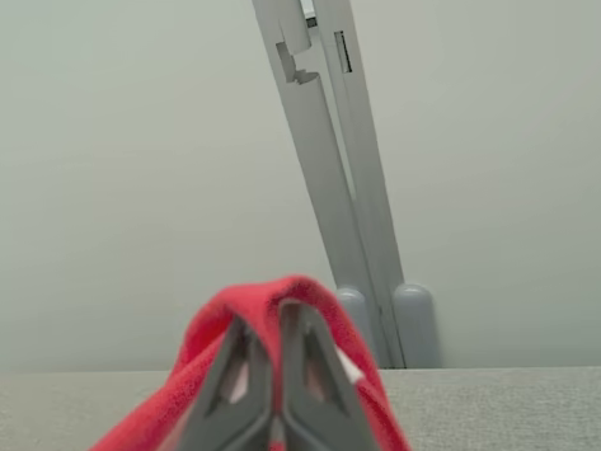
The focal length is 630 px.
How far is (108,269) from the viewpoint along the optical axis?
0.76m

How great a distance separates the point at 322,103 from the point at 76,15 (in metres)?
0.25

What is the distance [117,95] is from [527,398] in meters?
0.47

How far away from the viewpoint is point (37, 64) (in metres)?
0.63

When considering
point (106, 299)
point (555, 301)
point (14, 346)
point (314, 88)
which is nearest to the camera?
point (314, 88)

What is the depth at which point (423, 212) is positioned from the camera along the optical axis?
604 millimetres

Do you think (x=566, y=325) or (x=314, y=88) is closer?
(x=314, y=88)

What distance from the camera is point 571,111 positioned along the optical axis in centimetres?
52.0

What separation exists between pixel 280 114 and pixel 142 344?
39.5 centimetres

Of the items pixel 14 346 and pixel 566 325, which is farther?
pixel 14 346

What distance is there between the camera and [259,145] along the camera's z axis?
24.03 inches

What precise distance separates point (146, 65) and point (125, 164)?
0.385 ft

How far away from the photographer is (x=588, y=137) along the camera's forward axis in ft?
1.73

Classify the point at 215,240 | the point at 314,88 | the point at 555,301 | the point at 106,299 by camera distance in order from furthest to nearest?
the point at 106,299 > the point at 215,240 > the point at 555,301 > the point at 314,88

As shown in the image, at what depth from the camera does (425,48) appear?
525 millimetres

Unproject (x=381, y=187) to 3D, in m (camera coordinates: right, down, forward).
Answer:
(0.075, -0.035, 0.601)

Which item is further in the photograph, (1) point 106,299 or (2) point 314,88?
(1) point 106,299

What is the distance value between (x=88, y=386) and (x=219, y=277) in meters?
0.28

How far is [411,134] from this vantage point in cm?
56.6

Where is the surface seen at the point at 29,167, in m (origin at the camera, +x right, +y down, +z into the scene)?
(-0.310, -0.067, 0.703)

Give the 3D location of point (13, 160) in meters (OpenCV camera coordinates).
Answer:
(-0.331, -0.075, 0.705)

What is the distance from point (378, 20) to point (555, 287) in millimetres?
299

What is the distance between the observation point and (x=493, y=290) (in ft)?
2.06
